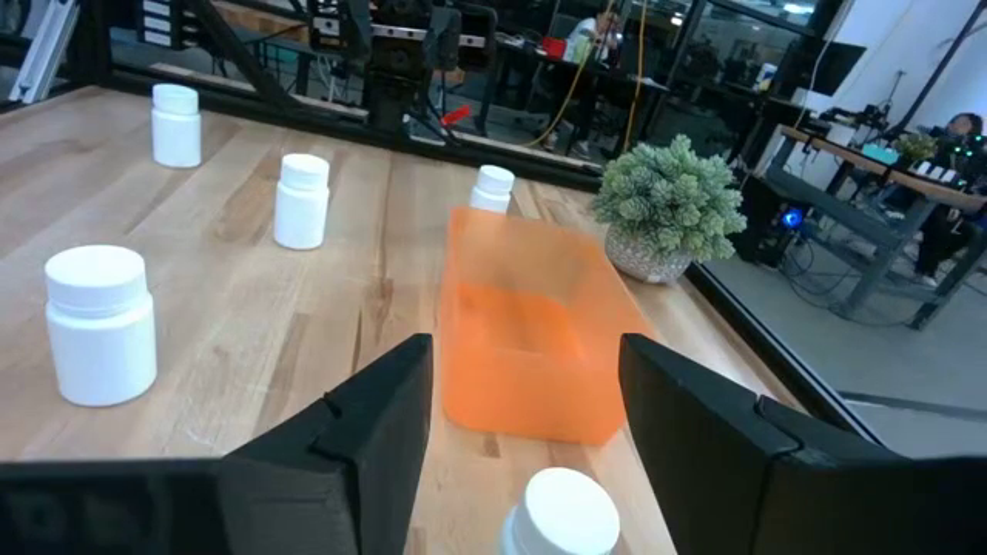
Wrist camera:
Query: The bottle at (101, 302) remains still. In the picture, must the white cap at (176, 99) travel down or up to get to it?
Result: down
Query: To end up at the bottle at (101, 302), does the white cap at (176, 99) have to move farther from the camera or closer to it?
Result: closer
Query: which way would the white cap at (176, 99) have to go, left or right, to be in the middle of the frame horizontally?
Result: right
